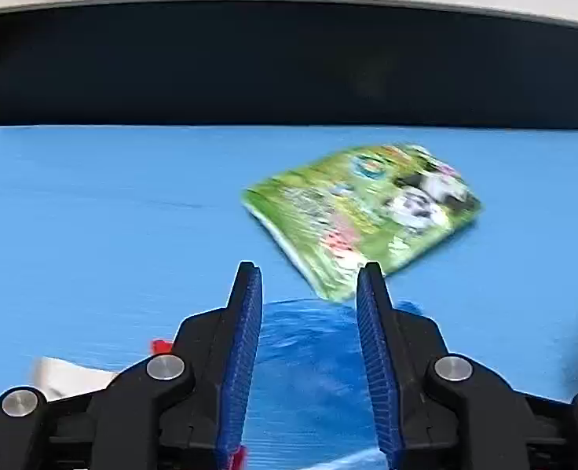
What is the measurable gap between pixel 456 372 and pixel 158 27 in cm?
30.4

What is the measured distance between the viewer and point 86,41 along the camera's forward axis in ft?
1.015

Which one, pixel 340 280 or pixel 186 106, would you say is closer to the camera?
pixel 340 280

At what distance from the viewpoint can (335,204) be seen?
0.287m

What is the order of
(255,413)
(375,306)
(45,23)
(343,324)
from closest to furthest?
(375,306) → (255,413) → (343,324) → (45,23)

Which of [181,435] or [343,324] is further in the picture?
[343,324]

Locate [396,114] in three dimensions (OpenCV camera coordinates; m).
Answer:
(0.082, -0.091, 0.354)

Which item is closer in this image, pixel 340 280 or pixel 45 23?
pixel 340 280

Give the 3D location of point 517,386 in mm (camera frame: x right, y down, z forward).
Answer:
(112, 80, 215)

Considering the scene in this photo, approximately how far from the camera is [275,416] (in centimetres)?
20.9

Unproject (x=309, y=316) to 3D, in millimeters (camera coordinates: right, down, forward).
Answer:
(10, 41, 242)

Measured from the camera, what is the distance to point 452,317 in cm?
24.4

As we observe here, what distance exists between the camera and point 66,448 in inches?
2.76

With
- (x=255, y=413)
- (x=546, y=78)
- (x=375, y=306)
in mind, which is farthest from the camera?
(x=546, y=78)

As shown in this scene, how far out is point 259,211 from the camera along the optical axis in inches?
11.32

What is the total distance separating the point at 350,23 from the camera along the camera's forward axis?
303 mm

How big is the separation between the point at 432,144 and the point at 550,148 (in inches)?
4.10

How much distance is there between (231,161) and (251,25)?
3.70 inches

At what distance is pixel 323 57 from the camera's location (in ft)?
1.054

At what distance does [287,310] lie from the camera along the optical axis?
0.805ft

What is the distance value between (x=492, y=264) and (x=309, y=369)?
126 mm

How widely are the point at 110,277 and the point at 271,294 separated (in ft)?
0.293

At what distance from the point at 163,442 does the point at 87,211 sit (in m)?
0.246
